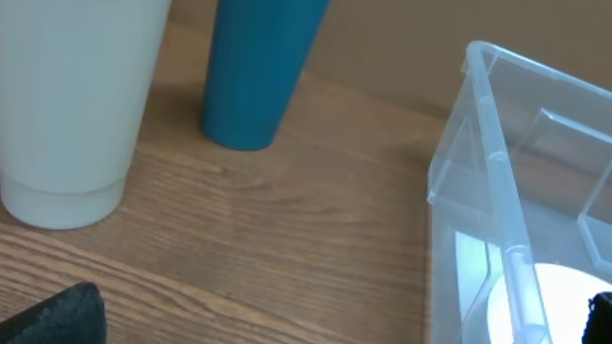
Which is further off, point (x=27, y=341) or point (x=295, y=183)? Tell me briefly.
Point (x=295, y=183) is further away.
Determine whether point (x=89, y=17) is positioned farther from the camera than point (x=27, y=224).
no
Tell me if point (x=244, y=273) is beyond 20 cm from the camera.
yes
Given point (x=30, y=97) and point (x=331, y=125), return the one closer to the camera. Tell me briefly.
The nearer one is point (x=30, y=97).
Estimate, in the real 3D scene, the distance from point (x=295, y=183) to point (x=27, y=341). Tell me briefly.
Approximately 33.6 cm.
